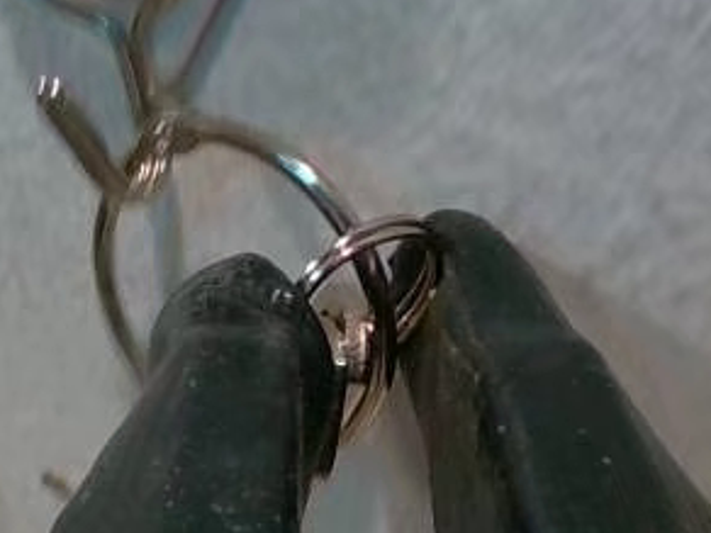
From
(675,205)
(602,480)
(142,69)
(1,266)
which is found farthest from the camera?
(1,266)

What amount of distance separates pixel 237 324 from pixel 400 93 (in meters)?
0.033

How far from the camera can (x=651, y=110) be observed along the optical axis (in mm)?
95

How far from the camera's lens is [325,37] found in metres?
0.109

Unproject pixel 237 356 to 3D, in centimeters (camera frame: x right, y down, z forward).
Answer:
(-1.0, 0.7, 8.1)

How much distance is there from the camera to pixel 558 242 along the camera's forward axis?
0.343 feet

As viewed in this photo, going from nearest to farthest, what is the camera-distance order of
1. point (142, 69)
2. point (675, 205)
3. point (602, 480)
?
point (602, 480), point (675, 205), point (142, 69)

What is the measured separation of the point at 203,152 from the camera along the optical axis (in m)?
0.124

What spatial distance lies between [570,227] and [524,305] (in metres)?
0.013

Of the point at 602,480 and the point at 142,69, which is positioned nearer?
the point at 602,480

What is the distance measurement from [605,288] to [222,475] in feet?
0.175

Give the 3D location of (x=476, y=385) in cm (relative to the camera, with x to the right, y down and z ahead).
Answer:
(1.0, 1.0, 8.2)

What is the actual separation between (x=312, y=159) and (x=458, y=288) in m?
0.027

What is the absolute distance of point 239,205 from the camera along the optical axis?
12.4cm

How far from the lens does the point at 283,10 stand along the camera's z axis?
0.110 metres

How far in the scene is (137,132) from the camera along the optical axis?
0.411ft

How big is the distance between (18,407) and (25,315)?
23 millimetres

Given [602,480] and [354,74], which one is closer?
[602,480]

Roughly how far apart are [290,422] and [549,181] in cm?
4.3

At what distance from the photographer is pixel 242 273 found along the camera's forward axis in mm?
105

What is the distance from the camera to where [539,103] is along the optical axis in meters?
0.100

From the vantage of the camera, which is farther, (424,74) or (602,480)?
(424,74)

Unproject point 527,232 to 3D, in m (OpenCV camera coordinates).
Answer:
(0.018, -0.004, 0.106)
